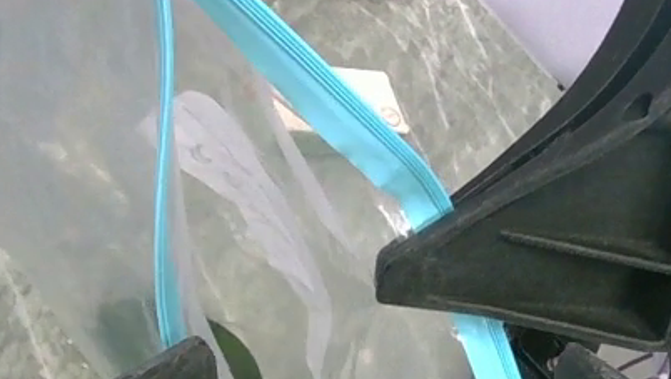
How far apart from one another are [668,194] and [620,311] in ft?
0.113

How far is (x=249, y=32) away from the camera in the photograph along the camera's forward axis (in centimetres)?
17.2

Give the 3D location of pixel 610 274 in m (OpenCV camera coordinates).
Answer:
(0.074, 0.023, 0.187)

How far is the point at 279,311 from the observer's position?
0.460 m

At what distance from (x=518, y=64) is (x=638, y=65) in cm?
58.1

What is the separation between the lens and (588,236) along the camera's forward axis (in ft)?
0.603

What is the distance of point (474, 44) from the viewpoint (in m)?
0.724

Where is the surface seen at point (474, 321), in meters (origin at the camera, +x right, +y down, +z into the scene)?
(0.039, 0.037, 0.196)

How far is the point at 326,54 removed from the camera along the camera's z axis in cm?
60.6

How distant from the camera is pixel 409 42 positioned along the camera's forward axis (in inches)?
26.43

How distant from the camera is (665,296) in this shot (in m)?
0.182

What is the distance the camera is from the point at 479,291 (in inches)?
7.43

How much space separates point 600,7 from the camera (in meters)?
0.759

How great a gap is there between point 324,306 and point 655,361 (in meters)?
0.334

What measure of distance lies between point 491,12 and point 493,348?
2.077ft

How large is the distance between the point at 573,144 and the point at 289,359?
30.6 centimetres

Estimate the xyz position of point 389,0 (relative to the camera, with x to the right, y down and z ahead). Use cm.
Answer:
(5.2, -17.3, 68.7)
